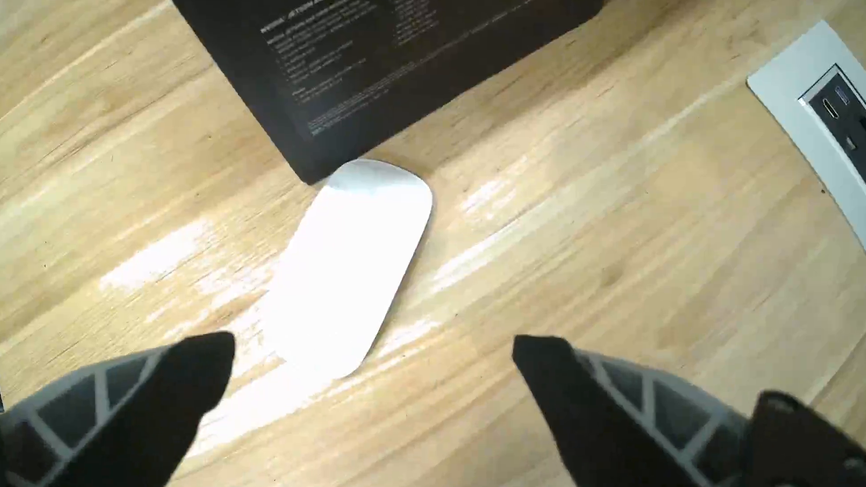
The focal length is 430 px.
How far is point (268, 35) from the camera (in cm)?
13.3
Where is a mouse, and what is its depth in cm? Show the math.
Position in the image: (349, 268)
Endpoints: (298, 364), (391, 164)
Size in the image = sqrt((391 - 298)^2 + (364 - 164)^2) = 221 px
Real size ≈ 11.1 cm
Depth = focal length * real size / size in the image = 430 * 11.1 / 221 = 21.6 cm
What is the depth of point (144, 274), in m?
0.237
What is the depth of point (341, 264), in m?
0.209
